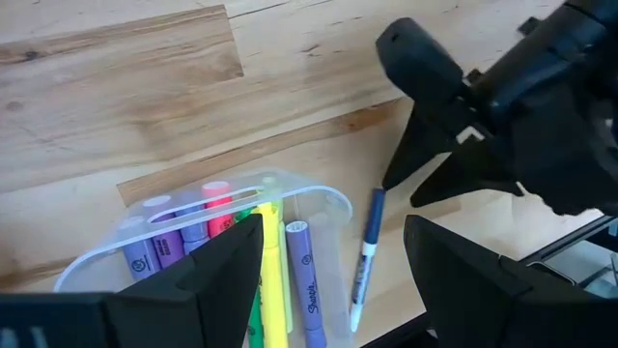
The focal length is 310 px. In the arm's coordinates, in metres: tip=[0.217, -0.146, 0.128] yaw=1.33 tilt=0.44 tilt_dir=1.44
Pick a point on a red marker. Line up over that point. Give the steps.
Red marker: at (215, 188)
Where the gripper would land: (249, 154)
Error right in the picture: about -0.027 m
Error up in the picture: about -0.017 m
Picture right, in the arm's axes = (cos(yaw), sin(yaw)) = (cos(1.33), sin(1.33)) = (0.238, 0.971)
Picture up, in the arm's axes = (-sin(yaw), cos(yaw)) = (-0.971, 0.238)
Move = error right * picture right + error up * picture up = -0.027 * (0.238, 0.971) + (-0.017) * (-0.971, 0.238) = (0.010, -0.030) m
Target = tip + move = (0.217, -0.146) + (0.010, -0.030) = (0.227, -0.176) m
Distance to move = sqrt(0.010^2 + (-0.030)^2) = 0.032 m
Lined up to begin with (within 0.02 m)? 0.032 >= 0.02, so no
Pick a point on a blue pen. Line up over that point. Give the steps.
Blue pen: at (374, 221)
Where the gripper would land: (249, 154)
Error right in the picture: about 0.101 m
Error up in the picture: about -0.066 m
Picture right, in the arm's axes = (cos(yaw), sin(yaw)) = (cos(1.33), sin(1.33)) = (0.238, 0.971)
Picture up, in the arm's axes = (-sin(yaw), cos(yaw)) = (-0.971, 0.238)
Move = error right * picture right + error up * picture up = 0.101 * (0.238, 0.971) + (-0.066) * (-0.971, 0.238) = (0.088, 0.082) m
Target = tip + move = (0.217, -0.146) + (0.088, 0.082) = (0.305, -0.064) m
Distance to move = sqrt(0.088^2 + 0.082^2) = 0.120 m
Lined up to begin with (within 0.02 m)? 0.120 >= 0.02, so no
